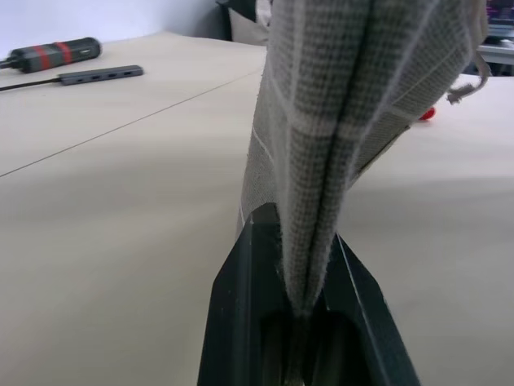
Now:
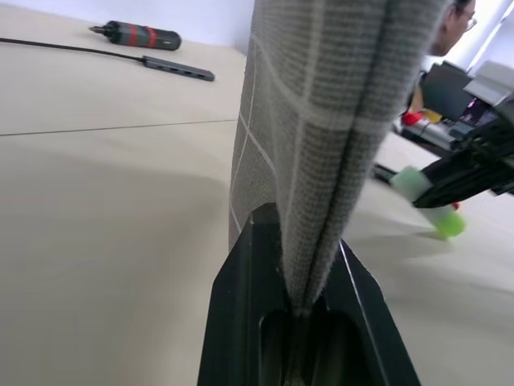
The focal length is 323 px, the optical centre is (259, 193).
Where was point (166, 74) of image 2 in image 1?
[89, 85]
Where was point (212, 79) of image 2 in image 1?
[141, 73]
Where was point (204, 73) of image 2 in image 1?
[130, 69]
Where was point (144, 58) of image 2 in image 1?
[60, 77]
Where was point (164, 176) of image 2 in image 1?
[86, 199]
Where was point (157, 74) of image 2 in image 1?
[79, 88]
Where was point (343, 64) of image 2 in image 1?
on the gripper
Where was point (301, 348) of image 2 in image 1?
on the gripper
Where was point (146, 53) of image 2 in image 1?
[62, 71]
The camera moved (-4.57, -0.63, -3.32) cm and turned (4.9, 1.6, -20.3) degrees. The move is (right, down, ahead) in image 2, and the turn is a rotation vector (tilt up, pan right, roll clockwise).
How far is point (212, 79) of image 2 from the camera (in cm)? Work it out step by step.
In image 1: (141, 73)
Lens distortion: small
Corrected for the turn = (141, 73) rotated by (-4.9, -1.6, 20.3) degrees = (178, 68)
Parallax in x = 178 − 212 = -34 px
Pixels from centre = 178 − 259 = -81 px
Depth = (focal length × move right − pixels from centre × move ahead) ÷ parallax = (323 × (-4.57) − (-81) × (-3.32)) ÷ (-34) = (-1476.11 − 268.92) ÷ (-34) = -1745.03 ÷ (-34) = 51.3 cm
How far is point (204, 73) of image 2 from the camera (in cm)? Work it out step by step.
In image 1: (130, 69)
Lens distortion: small
Corrected for the turn = (130, 69) rotated by (-4.9, -1.6, 20.3) degrees = (169, 61)
Parallax in x = 169 − 204 = -35 px
Pixels from centre = 169 − 259 = -90 px
Depth = (focal length × move right − pixels from centre × move ahead) ÷ parallax = (323 × (-4.57) − (-90) × (-3.32)) ÷ (-35) = (-1476.11 − 298.8) ÷ (-35) = -1774.91 ÷ (-35) = 50.7 cm
